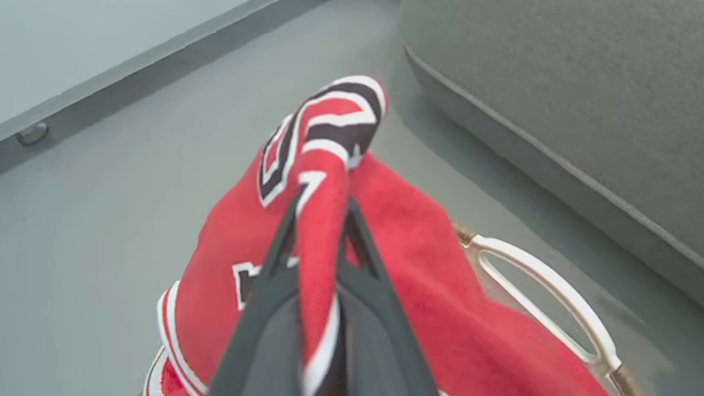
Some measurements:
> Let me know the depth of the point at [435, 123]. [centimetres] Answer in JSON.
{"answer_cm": 60.6}
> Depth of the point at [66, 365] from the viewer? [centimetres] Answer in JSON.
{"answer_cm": 42.7}
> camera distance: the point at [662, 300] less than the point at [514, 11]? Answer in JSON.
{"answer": false}
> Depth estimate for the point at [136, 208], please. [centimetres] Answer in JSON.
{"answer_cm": 52.3}
